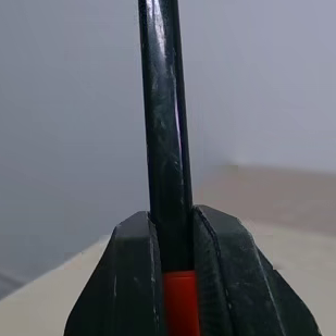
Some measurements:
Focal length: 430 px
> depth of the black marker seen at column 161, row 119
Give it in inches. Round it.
The camera is 4in from the black marker seen at column 161, row 119.
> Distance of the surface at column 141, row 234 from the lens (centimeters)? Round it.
The surface at column 141, row 234 sits about 8cm away.
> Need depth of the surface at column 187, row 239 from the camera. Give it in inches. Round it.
About 4in.
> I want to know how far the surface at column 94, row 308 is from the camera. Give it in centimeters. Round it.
Approximately 7cm.
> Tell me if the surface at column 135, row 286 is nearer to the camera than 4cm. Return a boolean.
false
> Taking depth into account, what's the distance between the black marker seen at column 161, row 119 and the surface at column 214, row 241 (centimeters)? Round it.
Roughly 3cm.
